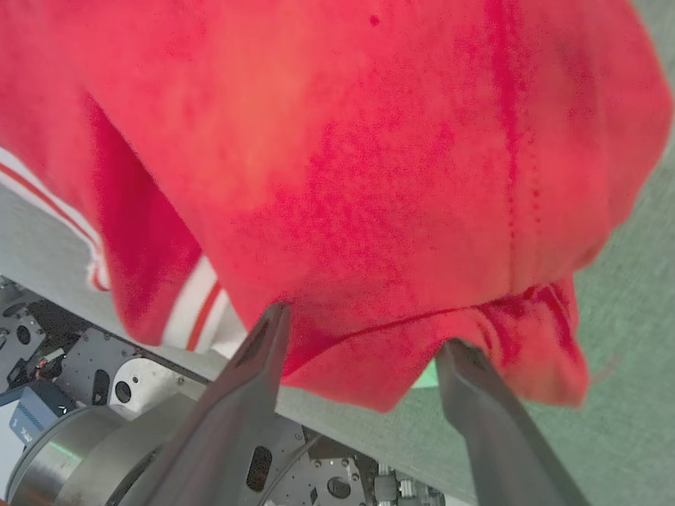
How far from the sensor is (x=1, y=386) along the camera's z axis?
410 millimetres

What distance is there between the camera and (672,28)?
88mm

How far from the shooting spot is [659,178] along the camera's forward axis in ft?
0.339

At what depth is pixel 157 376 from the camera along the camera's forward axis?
33.0 cm

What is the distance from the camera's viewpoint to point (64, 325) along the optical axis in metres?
0.374
